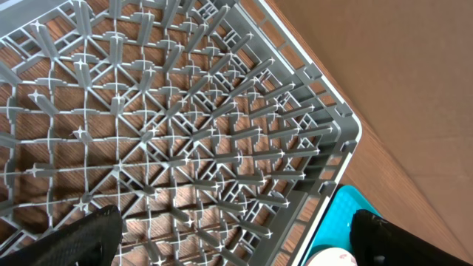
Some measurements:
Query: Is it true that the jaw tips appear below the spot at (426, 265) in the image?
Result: No.
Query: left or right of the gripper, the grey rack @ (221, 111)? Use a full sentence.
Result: Measured against the claw, the grey rack @ (221, 111) lies left.
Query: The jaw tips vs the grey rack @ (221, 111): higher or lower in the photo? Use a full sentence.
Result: In the photo, the jaw tips appear lower than the grey rack @ (221, 111).
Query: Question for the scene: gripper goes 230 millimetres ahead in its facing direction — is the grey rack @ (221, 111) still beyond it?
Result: yes
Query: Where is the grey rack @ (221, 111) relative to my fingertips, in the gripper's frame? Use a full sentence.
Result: The fingertips will meet the grey rack @ (221, 111) after a gripper-frame move of 26 millimetres to the left, 68 millimetres down and 300 millimetres forward.
